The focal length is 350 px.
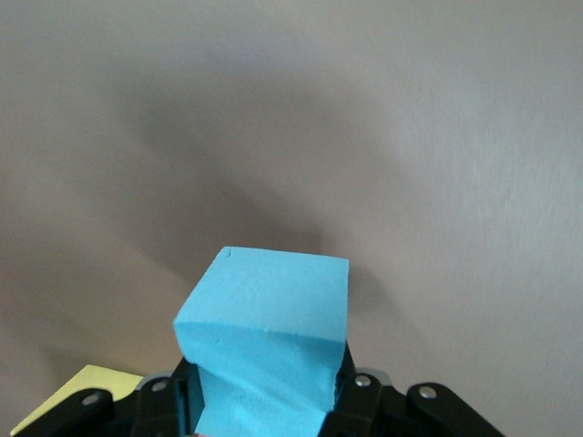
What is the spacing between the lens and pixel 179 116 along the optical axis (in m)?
0.192

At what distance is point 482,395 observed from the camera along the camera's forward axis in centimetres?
20.0

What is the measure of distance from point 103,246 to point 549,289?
0.841ft

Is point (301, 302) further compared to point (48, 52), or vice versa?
point (48, 52)

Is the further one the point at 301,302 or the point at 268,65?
the point at 268,65

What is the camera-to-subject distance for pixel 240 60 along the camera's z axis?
0.179 meters

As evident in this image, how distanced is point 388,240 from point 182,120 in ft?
0.424

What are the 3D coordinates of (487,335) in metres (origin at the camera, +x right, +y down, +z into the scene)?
(0.106, 0.063, 0.191)

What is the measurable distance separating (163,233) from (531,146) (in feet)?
0.659

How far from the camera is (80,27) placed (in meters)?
0.188

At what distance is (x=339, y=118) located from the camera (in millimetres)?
177

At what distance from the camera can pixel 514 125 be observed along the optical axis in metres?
0.164

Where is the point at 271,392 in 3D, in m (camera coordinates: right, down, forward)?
(-0.008, 0.063, 0.127)

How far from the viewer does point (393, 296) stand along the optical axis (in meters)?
0.195

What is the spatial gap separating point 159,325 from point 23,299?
0.104 meters

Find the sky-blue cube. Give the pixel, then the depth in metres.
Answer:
(264,338), 0.116 metres

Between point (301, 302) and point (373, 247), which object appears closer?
point (301, 302)

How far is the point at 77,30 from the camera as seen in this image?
7.42 inches
